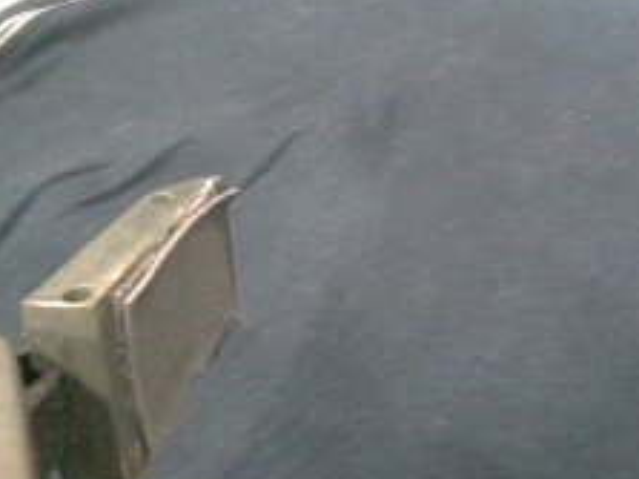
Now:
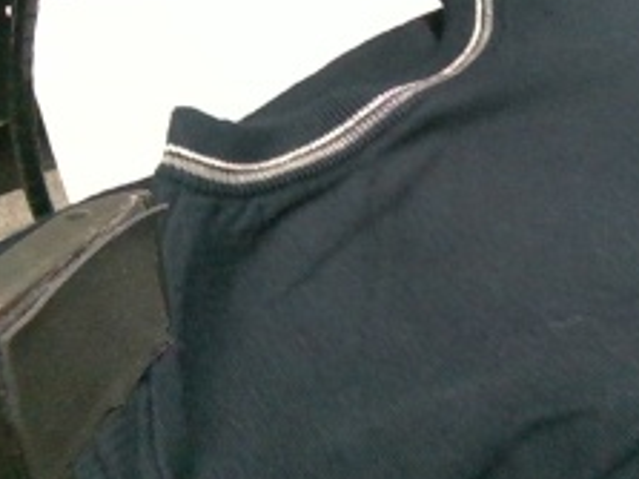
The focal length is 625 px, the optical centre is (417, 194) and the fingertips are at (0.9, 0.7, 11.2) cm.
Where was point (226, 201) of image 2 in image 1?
out of view
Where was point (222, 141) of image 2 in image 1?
out of view
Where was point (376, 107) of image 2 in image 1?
[7, 27]
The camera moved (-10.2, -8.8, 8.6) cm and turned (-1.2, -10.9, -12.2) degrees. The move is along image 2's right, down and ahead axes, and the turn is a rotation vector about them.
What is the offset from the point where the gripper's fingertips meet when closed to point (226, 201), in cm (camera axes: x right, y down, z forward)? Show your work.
Match in image 1: out of view, so can't triangulate
Depth by eye ~ 20.4 cm
Right of the camera = (x - centre x) * depth / focal length = (226 - 417) * 20.4 / 625 = -6.2 cm
Down from the camera = (y - centre y) * depth / focal length = (201 - 194) * 20.4 / 625 = 0.2 cm
From the fingertips = (right, down, depth) - fingertips = (-6.2, 0.2, 20.4) - (0.9, 0.7, 11.2) = (-7.1, -0.5, 9.2) cm
Between the fingers? no
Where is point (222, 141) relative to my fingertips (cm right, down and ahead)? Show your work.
Match in image 1: out of view, so can't triangulate
Depth by eye ~ 21.4 cm
Right of the camera = (x - centre x) * depth / focal length = (222 - 417) * 21.4 / 625 = -6.7 cm
Down from the camera = (y - centre y) * depth / focal length = (141 - 194) * 21.4 / 625 = -1.8 cm
From the fingertips = (right, down, depth) - fingertips = (-6.7, -1.8, 21.4) - (0.9, 0.7, 11.2) = (-7.6, -2.5, 10.2) cm
Between the fingers? no
